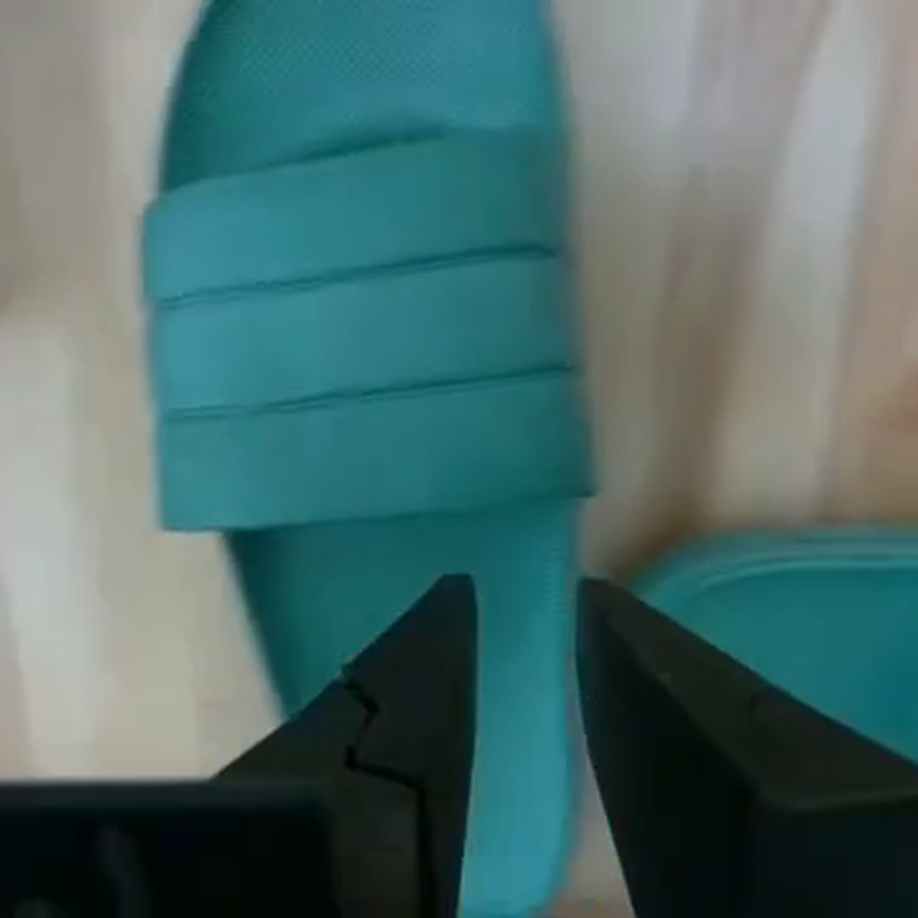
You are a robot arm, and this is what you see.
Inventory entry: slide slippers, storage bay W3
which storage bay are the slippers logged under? Bay W3
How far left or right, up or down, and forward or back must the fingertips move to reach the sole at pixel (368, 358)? 1.0 inches left, then 0.8 inches up, then 2.4 inches forward.
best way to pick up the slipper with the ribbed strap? Grip the strap edge gently
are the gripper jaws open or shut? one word Open
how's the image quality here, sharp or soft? It's rather soft and blurry, with little fine detail.
